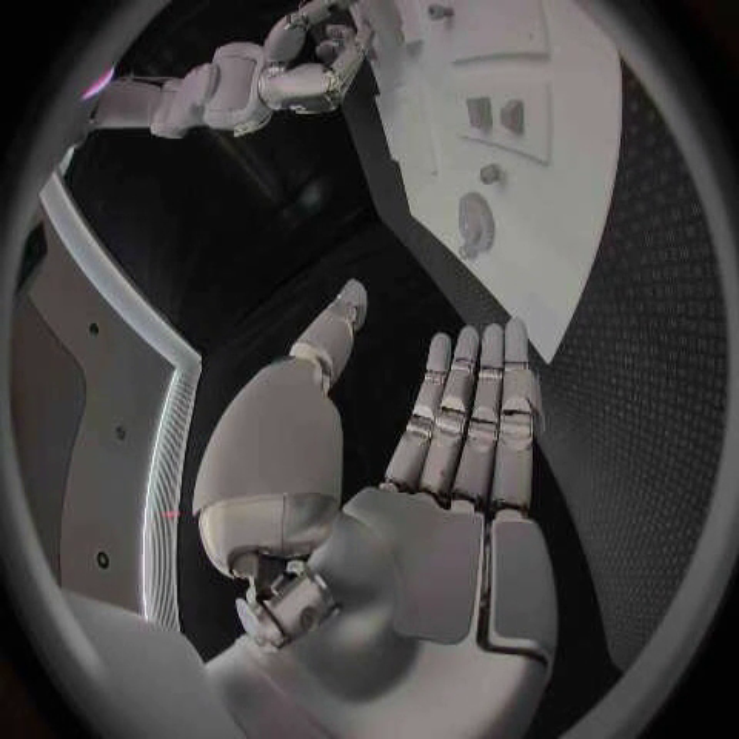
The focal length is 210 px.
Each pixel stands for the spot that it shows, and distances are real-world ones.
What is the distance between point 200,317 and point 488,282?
6.850 ft

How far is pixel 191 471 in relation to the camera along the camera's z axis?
1271 millimetres

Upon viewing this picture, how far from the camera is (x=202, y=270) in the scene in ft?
3.89

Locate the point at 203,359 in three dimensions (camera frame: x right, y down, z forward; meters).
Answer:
(-1.789, -0.095, 1.818)

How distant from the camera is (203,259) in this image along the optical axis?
1.13 meters

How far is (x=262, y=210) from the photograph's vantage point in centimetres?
108.8

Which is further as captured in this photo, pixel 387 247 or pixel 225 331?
pixel 225 331

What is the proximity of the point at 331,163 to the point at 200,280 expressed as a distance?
3.865ft

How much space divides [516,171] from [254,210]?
4.745ft

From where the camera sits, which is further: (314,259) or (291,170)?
(314,259)

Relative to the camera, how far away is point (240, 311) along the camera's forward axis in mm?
1634

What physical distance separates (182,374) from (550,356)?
8.012 ft

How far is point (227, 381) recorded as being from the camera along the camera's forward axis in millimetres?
1497

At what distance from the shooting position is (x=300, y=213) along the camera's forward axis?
3.984ft

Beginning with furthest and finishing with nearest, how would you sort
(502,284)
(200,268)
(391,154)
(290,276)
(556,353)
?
1. (290,276)
2. (200,268)
3. (391,154)
4. (502,284)
5. (556,353)

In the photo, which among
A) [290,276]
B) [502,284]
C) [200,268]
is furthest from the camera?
[290,276]

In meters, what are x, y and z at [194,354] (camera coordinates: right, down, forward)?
(-1.834, -0.131, 1.717)

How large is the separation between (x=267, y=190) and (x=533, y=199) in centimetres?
139.6

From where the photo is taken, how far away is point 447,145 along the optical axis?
0.19 meters

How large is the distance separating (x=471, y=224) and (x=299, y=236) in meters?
1.45

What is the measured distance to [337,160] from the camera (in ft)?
3.35

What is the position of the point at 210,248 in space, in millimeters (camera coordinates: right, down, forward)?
(-1117, -676, 1103)
